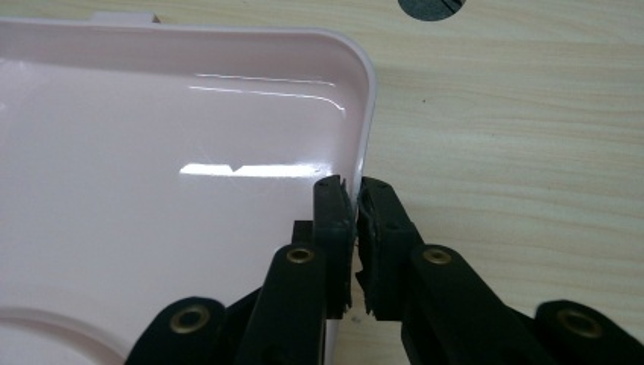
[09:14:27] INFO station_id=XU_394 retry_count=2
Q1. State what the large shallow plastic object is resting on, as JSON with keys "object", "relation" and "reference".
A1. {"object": "pale pinkish-white plastic tray or lid", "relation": "on", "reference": "light wood-grain tabletop"}

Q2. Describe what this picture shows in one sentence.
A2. A black two-fingered gripper is positioned around the edge of a pale pinkish-white plastic tray or lid on a light wood-grain surface.

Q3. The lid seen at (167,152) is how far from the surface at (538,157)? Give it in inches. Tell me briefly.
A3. Looks like 8.5 inches.

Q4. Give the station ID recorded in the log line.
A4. XU_394

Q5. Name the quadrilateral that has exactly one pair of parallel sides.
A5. A trapezoid (trapezium in British English)

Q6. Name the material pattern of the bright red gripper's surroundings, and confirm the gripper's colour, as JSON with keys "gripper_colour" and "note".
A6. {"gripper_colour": "black", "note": "The gripper is black, not bright red; the surface around it has a light wood-grain pattern."}

